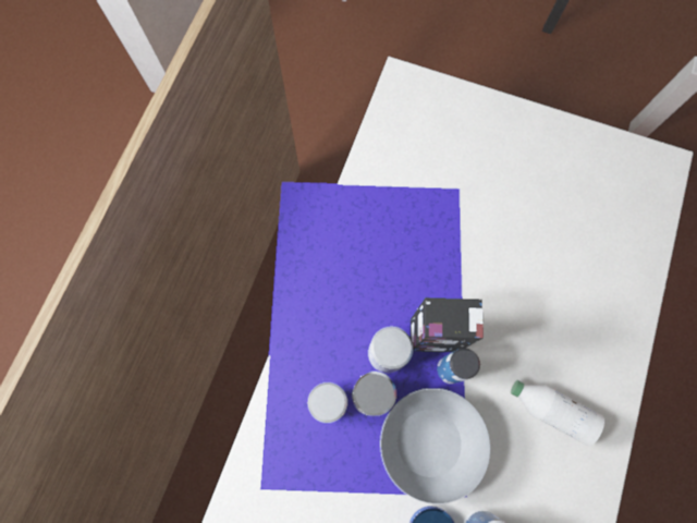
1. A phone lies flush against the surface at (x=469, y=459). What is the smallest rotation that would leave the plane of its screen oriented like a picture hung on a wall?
41 degrees
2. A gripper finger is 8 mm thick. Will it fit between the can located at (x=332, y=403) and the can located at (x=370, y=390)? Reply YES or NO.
YES
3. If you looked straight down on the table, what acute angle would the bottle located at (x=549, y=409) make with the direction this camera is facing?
62 degrees
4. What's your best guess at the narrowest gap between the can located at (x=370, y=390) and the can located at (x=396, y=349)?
11 mm
